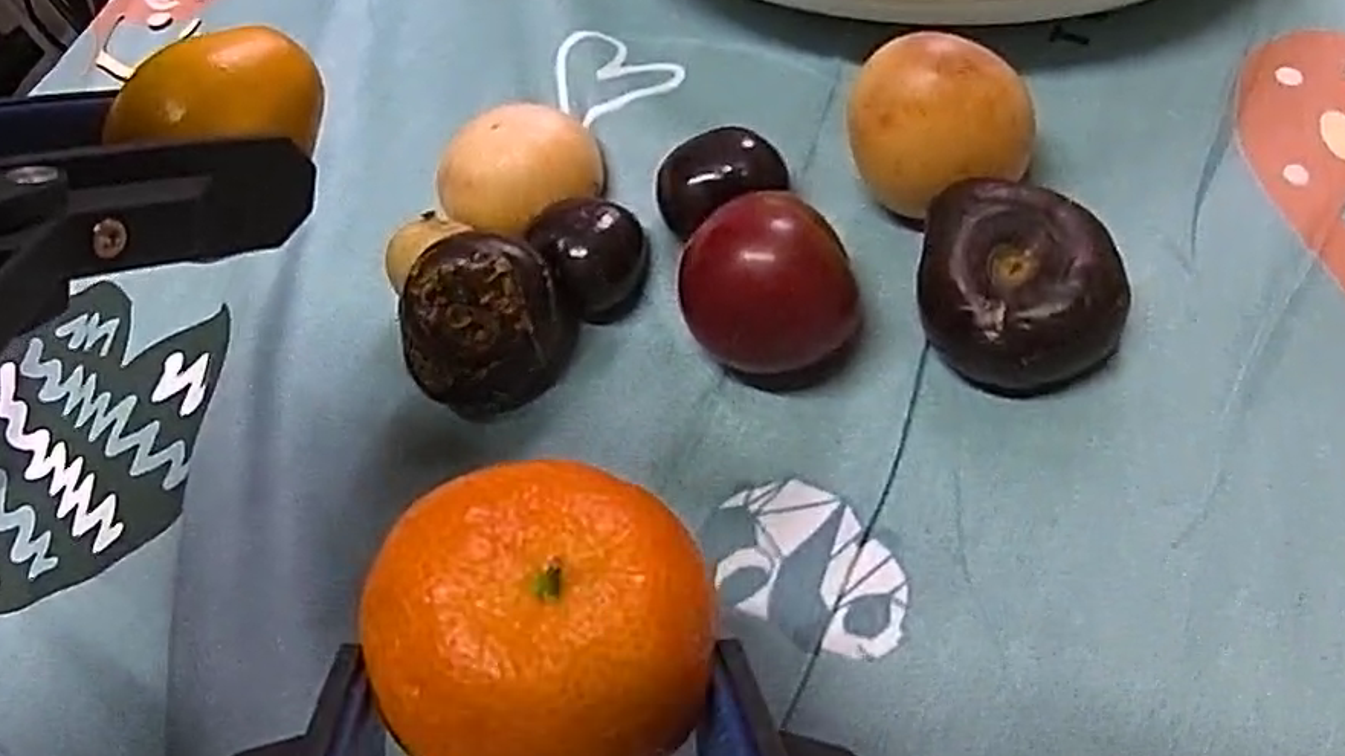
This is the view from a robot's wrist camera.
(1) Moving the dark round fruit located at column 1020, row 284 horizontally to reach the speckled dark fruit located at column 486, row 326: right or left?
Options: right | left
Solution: left
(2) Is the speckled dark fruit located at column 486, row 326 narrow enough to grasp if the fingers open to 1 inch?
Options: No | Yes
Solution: No
